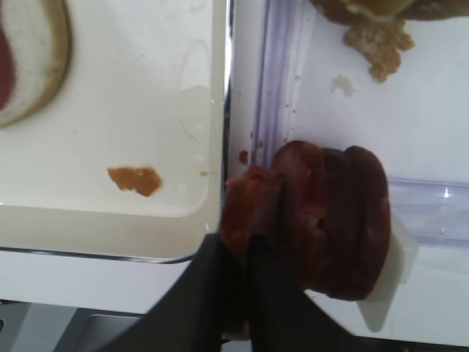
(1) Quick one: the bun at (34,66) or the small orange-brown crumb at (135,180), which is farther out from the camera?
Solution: small orange-brown crumb
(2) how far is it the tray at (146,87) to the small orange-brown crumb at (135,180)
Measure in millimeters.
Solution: 48
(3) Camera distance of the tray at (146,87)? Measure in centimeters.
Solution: 16.1
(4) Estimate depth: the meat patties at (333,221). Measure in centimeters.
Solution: 11.9
